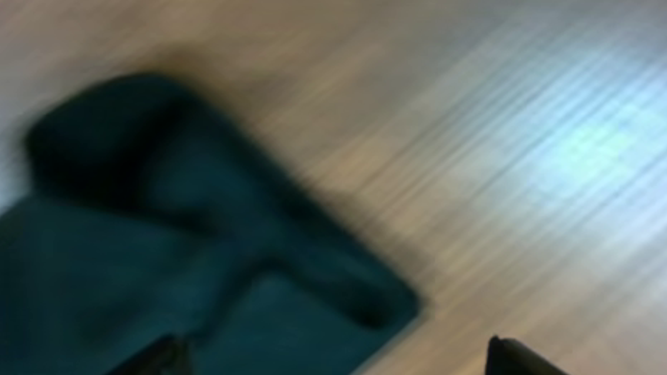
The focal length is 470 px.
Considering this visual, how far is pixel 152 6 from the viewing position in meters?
0.16

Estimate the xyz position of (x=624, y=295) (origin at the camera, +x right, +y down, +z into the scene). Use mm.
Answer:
(139, 52, 218)

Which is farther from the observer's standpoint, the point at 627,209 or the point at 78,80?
the point at 627,209

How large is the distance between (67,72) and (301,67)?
80mm

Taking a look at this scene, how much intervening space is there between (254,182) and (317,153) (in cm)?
2.6

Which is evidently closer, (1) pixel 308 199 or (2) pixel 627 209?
(1) pixel 308 199

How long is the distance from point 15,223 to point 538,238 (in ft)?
0.69

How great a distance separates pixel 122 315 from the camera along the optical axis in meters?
0.18

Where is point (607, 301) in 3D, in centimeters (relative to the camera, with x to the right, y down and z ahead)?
(13.0, 5.4, 21.8)

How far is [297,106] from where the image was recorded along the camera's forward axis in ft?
0.57

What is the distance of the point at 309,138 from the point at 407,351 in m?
0.11

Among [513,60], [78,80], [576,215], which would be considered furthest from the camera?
[576,215]

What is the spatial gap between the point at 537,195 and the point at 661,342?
0.11m

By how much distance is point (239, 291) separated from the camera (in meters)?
0.19

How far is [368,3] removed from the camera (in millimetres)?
167

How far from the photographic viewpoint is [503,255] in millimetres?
203

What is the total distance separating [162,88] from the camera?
0.16m

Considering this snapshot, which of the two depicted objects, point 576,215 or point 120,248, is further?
point 576,215

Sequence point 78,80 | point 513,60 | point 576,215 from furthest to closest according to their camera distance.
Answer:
1. point 576,215
2. point 513,60
3. point 78,80

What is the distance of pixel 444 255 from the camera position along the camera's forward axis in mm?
198

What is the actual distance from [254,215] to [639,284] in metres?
0.18

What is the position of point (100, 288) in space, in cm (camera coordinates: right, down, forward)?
(-9.0, 3.9, 18.0)

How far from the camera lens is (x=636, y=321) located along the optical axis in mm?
224
